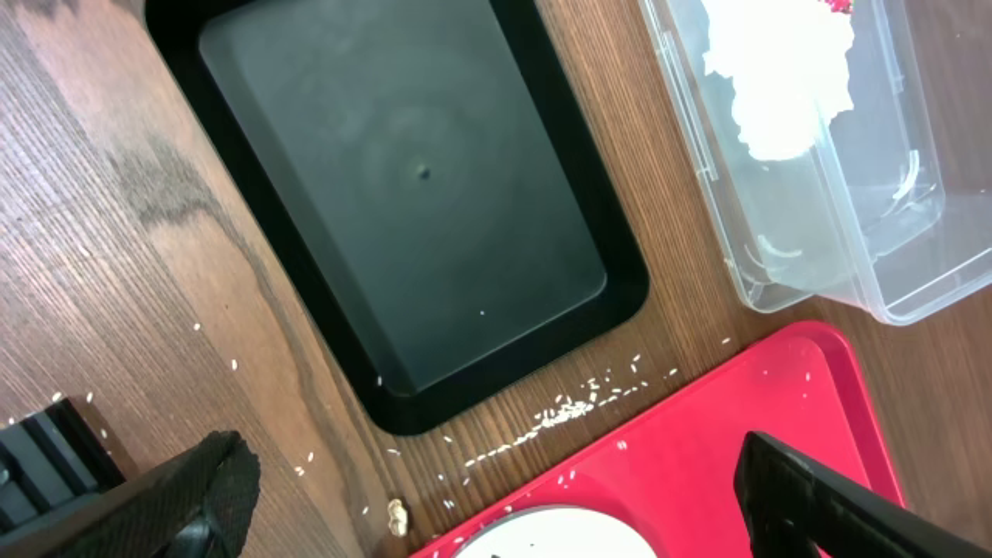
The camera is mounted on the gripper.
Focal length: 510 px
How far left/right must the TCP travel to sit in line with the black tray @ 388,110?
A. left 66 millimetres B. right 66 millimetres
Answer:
A
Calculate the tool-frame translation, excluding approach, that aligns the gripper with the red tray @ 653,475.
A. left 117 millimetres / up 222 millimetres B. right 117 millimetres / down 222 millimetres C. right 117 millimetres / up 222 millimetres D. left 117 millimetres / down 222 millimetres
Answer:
B
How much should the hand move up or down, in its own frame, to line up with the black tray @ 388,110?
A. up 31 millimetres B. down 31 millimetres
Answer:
A
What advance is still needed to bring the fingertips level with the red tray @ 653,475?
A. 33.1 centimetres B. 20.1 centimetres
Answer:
B
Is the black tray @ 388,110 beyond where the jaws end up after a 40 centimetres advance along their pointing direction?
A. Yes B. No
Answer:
B
